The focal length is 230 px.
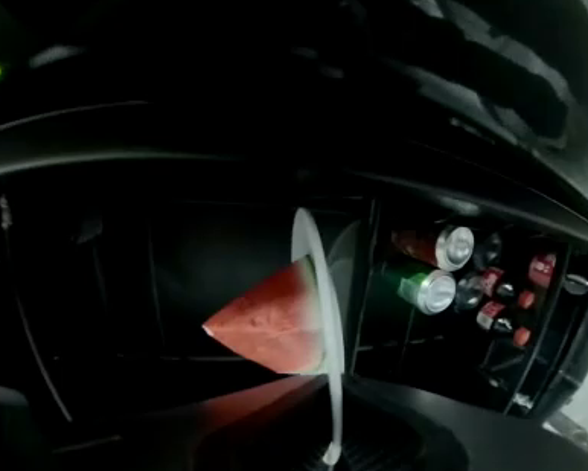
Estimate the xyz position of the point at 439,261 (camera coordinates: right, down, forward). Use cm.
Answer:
(16.6, 2.7, 22.9)

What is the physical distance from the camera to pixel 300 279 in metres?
0.136

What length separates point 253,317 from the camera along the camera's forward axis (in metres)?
0.131

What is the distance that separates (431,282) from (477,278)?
0.280 ft

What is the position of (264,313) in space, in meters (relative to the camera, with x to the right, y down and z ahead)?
(-0.018, 0.045, 0.131)

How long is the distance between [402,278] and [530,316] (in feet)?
0.850

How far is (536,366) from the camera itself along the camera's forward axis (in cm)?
23.9

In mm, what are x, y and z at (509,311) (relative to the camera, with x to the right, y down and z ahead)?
(373, 125, 278)

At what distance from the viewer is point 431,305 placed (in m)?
0.244

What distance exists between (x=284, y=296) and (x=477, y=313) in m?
0.420

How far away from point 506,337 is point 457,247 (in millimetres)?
251

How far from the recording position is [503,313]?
28.5cm

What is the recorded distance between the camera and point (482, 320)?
0.314 metres

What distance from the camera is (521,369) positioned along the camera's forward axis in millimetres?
140

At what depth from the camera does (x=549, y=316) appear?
127mm

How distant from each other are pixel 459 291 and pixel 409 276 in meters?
0.077

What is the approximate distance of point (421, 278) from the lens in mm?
257
